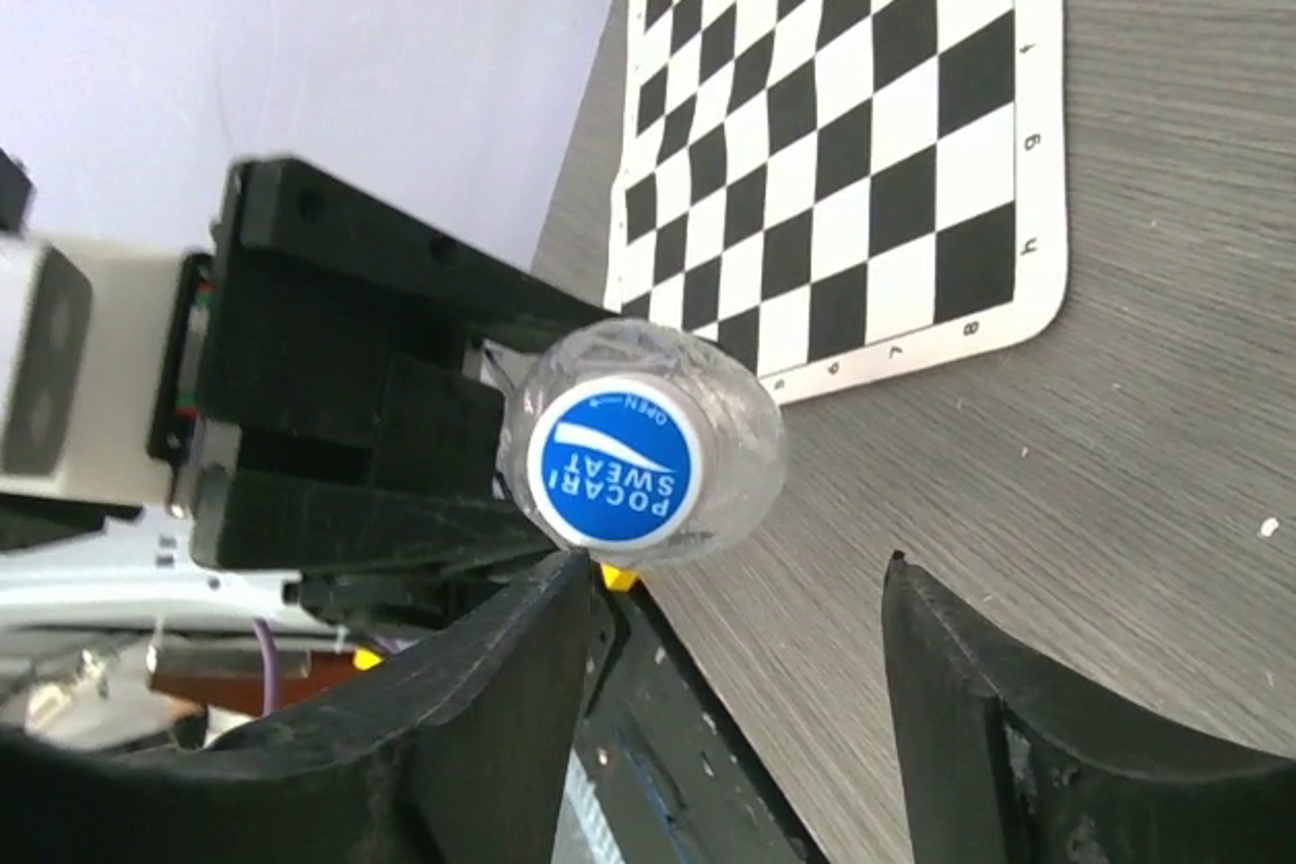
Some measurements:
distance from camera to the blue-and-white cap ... 5.7 in.
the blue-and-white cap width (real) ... 1.1 in.
